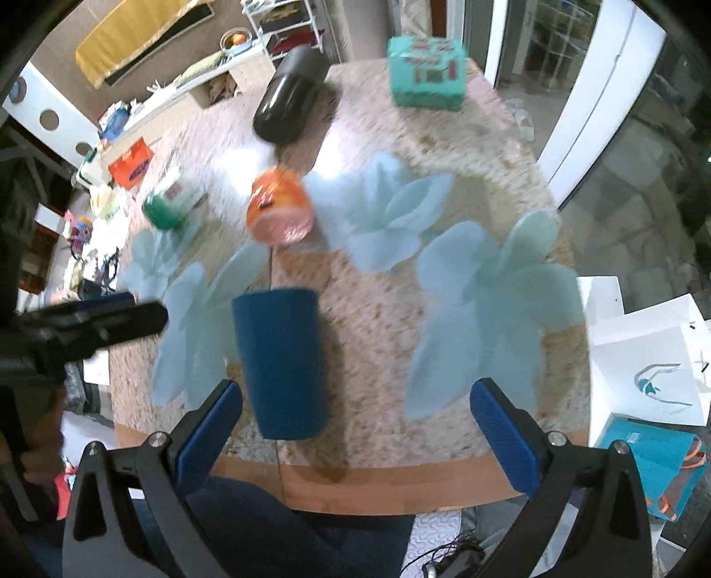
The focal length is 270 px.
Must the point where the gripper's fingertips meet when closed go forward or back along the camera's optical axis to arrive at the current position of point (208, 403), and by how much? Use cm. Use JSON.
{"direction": "back", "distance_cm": 4.3}

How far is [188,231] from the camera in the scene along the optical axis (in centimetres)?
31.6

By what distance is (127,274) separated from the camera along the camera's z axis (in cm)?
32.8

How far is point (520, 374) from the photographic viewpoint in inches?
8.52

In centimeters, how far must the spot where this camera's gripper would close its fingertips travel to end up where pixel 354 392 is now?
11.8

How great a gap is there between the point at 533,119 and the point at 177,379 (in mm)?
1888

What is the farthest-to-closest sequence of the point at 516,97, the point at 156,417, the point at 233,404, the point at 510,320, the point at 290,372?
the point at 516,97 → the point at 156,417 → the point at 510,320 → the point at 290,372 → the point at 233,404

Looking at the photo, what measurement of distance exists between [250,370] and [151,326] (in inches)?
3.85

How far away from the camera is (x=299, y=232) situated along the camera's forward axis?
26.2cm

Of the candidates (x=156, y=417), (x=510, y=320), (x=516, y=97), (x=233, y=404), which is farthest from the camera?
(x=516, y=97)

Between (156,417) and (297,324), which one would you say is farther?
(156,417)

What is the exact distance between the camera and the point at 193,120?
0.40 meters

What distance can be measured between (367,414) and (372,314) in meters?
0.09

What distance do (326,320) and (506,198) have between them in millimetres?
234

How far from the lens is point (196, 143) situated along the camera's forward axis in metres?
0.37

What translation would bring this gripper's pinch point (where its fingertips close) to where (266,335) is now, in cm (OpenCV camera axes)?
(-6.7, -1.3, 5.9)

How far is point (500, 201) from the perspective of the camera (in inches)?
10.04

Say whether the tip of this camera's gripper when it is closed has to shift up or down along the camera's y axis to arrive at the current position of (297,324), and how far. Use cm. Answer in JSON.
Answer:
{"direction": "up", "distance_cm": 2.0}

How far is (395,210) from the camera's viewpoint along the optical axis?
271 millimetres

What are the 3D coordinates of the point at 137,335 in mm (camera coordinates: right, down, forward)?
(-105, 16, 98)

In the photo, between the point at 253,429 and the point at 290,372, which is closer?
the point at 290,372

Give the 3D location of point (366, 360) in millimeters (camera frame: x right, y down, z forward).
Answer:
(8, 53, 243)

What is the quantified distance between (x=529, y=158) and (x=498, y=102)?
0.12 metres

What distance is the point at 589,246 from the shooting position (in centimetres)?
86.1

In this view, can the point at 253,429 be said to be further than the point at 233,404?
Yes

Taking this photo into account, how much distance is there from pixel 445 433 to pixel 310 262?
0.692 ft

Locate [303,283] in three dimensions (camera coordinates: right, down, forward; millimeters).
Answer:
(-55, -18, 269)
